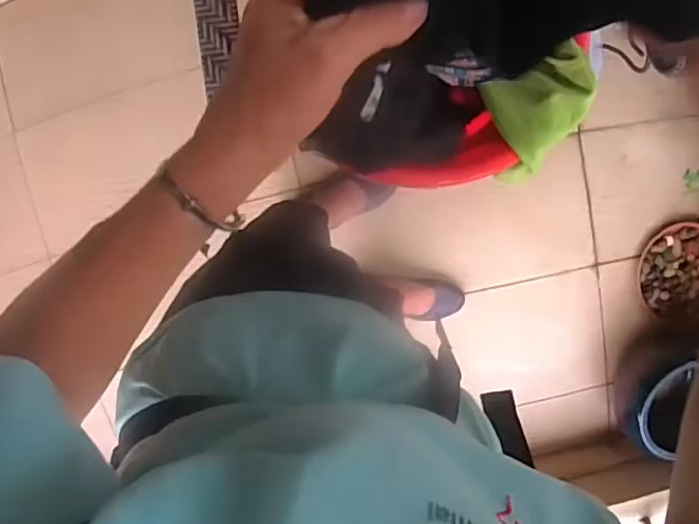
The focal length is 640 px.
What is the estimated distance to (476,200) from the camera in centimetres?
134.3

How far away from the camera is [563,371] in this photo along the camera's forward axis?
4.725ft

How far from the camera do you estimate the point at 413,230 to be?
4.475 ft

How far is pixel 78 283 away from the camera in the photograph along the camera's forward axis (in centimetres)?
28.8

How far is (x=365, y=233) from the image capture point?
1380 mm

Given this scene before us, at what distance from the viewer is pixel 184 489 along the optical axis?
19.5cm

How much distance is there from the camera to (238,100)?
0.898 feet

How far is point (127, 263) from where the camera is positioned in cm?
28.8
